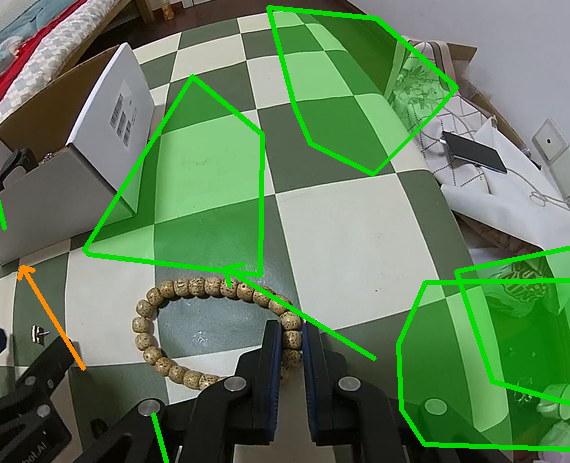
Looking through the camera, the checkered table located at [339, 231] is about 14.5 cm away.
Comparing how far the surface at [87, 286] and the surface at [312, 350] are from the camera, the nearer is the surface at [312, 350].
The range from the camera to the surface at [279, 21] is 27.3 cm.
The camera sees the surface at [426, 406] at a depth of 5.7 cm.
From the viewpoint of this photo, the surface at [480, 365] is 10.7 cm away.
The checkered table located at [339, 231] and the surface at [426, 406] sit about 10.0 cm from each other.
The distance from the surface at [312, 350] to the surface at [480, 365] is 9.8 cm.
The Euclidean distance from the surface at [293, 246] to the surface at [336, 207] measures 3.3 cm.
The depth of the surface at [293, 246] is 14.3 cm.
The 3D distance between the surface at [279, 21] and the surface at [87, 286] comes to 34.0 cm.
